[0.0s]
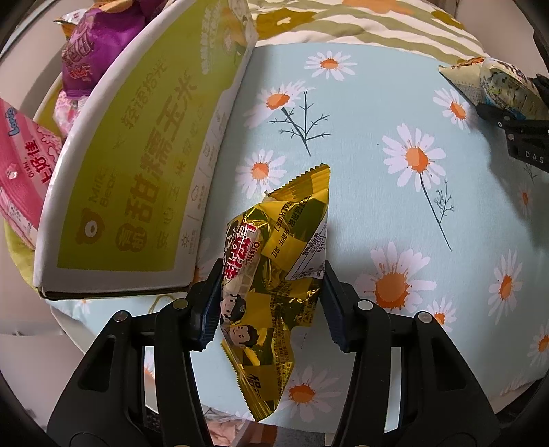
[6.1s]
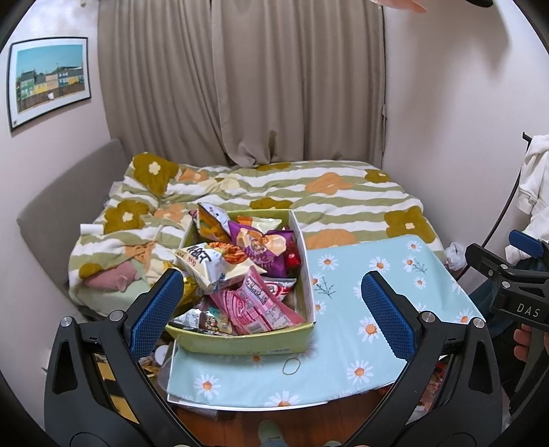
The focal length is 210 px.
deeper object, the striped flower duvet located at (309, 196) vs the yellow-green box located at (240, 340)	The striped flower duvet
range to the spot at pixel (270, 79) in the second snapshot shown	1.17m
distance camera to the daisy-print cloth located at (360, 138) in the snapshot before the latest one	0.15m
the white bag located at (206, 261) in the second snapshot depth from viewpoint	0.29m
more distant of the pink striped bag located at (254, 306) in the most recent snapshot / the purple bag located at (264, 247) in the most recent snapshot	The purple bag
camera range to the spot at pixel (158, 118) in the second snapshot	1.17m
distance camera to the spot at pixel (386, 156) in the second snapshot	1.46m
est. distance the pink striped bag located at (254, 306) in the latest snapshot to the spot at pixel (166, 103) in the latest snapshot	1.40m
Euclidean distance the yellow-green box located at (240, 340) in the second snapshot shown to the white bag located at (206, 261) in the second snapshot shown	0.14m
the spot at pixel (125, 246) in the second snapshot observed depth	0.74m
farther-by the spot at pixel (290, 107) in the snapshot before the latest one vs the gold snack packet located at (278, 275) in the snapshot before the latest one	0.08m
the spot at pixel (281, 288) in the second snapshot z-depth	0.35m
